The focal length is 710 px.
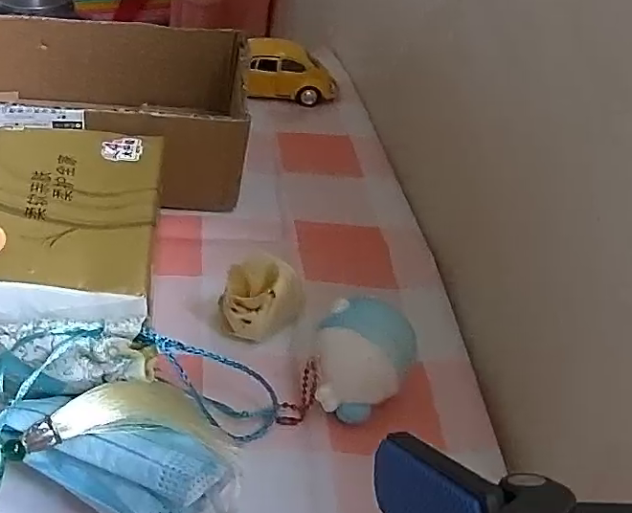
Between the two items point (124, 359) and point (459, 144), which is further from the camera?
point (459, 144)

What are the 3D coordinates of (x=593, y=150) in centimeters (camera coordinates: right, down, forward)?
(12.0, -4.4, 28.7)

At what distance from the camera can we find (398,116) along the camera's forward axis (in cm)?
51.4

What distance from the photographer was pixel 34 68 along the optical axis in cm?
47.7

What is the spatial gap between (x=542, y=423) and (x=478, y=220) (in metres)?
0.124

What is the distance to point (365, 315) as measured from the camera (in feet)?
1.017

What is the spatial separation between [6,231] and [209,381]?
0.113 m

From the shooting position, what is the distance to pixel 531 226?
33.4cm

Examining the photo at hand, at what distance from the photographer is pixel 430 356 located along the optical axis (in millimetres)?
362

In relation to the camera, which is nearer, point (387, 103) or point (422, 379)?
point (422, 379)

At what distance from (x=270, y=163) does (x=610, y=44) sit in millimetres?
264

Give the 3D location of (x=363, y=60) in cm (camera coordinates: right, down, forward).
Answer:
(4.5, -16.6, 59.7)

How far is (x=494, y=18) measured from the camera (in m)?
0.370

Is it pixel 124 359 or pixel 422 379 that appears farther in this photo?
pixel 422 379

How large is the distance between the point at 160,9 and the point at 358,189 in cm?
84.8

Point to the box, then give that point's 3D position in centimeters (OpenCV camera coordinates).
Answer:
(68, 111), at (-13.3, -8.1, 36.9)

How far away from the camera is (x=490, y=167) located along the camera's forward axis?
37.7 centimetres

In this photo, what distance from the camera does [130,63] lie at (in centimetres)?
48.5
